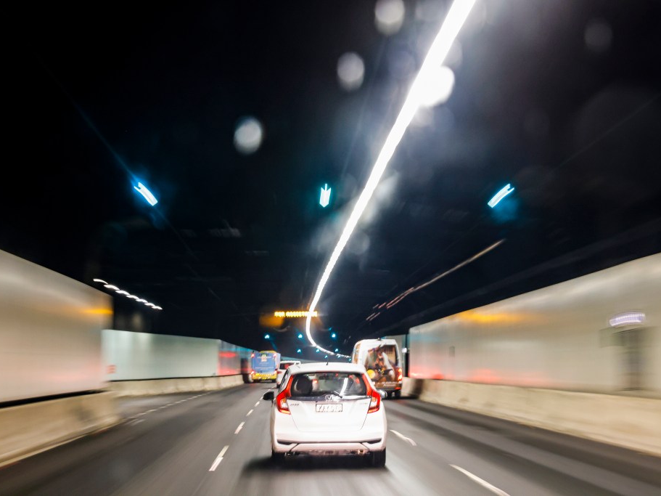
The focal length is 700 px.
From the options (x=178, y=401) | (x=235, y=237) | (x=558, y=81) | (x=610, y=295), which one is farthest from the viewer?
(x=178, y=401)

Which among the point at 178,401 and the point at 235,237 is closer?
the point at 235,237

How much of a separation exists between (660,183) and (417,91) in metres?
8.37

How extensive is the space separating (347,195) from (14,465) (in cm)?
1020

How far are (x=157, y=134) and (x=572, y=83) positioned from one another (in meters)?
7.58

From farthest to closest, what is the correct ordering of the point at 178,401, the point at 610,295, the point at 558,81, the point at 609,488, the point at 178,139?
the point at 178,401, the point at 610,295, the point at 178,139, the point at 558,81, the point at 609,488

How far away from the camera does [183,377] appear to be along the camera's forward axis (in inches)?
1834

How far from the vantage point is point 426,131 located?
14.0 metres

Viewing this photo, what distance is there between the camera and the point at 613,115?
13395mm

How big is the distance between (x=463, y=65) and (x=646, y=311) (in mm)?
7331

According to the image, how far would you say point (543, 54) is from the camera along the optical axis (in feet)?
35.0

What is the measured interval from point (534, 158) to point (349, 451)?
8249mm

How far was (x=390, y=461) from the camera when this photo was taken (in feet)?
39.7

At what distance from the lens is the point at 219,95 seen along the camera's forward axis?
468 inches

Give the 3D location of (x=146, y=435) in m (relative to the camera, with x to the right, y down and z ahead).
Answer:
(-4.56, 4.63, 17.41)

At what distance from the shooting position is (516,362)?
23648mm

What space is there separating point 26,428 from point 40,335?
222 cm

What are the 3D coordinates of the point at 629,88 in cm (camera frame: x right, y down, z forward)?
(513, -274, 1210)

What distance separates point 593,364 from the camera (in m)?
17.6

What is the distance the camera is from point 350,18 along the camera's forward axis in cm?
966

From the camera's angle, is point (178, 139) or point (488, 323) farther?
point (488, 323)

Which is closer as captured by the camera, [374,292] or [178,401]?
[178,401]

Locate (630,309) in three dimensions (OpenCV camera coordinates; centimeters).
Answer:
(662, 135, 1557)
